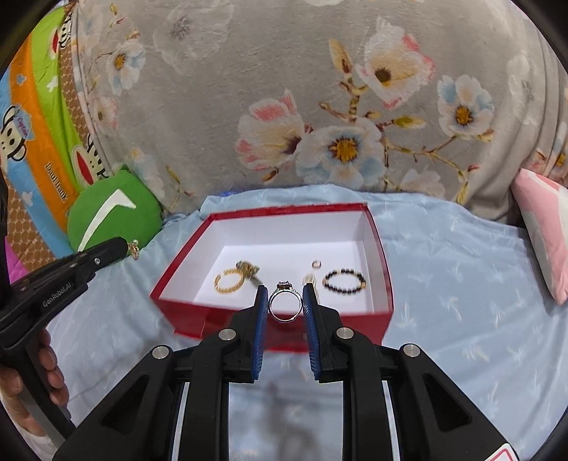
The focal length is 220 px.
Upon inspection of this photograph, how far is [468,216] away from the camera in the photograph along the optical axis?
1.281 feet

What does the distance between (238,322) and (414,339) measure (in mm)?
274

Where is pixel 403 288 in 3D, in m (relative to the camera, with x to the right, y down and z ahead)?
(0.197, 0.083, 0.325)

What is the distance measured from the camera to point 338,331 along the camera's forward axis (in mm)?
77

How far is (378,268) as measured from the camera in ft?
0.963

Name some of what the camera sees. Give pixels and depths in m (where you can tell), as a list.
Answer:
- gold bangle (229,282)
- black bead bracelet (343,280)
- small gold earring (134,249)
- red box (382,270): 0.270 m
- silver ring (285,305)
- bedsheet (462,301): 0.267 m

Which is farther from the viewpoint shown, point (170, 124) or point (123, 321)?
point (170, 124)

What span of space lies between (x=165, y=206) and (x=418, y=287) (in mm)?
737

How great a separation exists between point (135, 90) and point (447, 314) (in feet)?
2.744

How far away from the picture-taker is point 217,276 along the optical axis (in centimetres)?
41.8

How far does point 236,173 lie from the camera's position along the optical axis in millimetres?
558

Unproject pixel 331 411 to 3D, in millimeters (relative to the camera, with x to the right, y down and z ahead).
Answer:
(53, 197, 190)

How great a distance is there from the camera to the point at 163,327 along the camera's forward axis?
326mm

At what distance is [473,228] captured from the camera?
370mm

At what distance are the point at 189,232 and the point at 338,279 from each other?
40.5 centimetres

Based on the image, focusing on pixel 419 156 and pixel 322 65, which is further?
pixel 419 156

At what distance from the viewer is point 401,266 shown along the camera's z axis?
1.189ft

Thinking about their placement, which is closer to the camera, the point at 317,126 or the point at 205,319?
the point at 205,319
